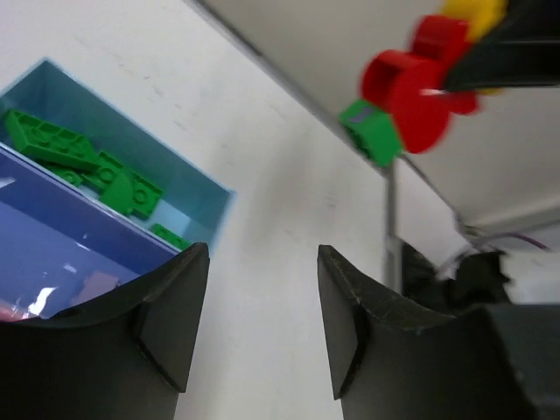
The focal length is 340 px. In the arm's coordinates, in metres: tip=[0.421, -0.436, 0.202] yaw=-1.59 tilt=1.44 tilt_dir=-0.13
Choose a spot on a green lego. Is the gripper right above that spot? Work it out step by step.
Green lego: pixel (38, 139)
Where the gripper would land: (122, 320)
Error right in the image ~ -0.096 m
Error up in the image ~ 0.096 m
Image right, in the arm's axes = (cos(yaw), sin(yaw)) = (cos(-1.59), sin(-1.59)) = (-0.019, -1.000)
Image up, in the arm's axes = (-sin(yaw), cos(yaw)) = (1.000, -0.019)
Move = error right * image right + error up * image up = -0.096 * (-0.019, -1.000) + 0.096 * (1.000, -0.019) = (0.098, 0.094) m
Goal = tip + move = (0.421, -0.436) + (0.098, 0.094) = (0.519, -0.342) m
Length of the move = sqrt(0.098**2 + 0.094**2) = 0.136 m
Lined up (within 0.02 m)? 0.136 >= 0.02, so no
